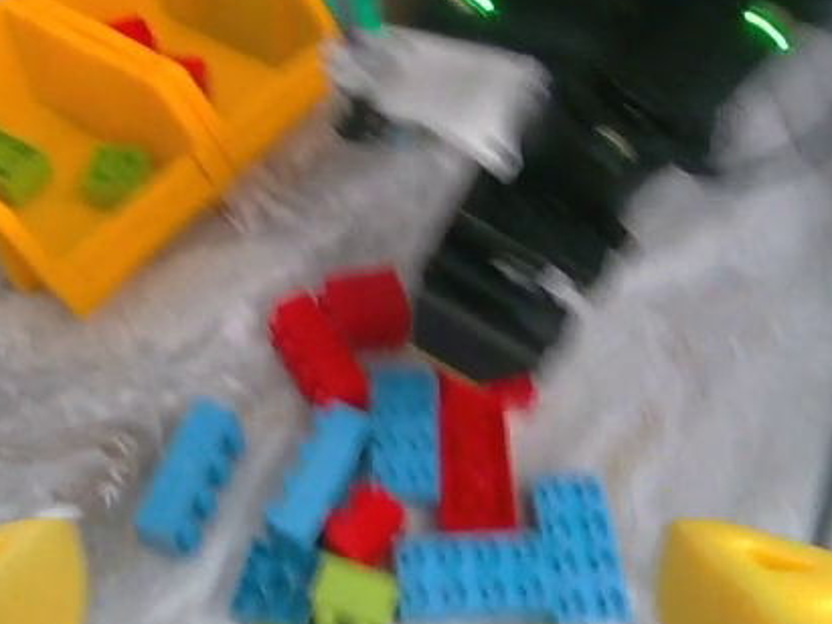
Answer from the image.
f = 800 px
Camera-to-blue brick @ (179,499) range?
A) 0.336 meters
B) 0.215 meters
A) 0.336 meters
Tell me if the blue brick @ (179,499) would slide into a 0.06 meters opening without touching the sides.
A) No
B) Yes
B) Yes
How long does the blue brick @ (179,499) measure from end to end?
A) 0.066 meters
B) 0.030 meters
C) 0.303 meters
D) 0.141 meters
A) 0.066 meters
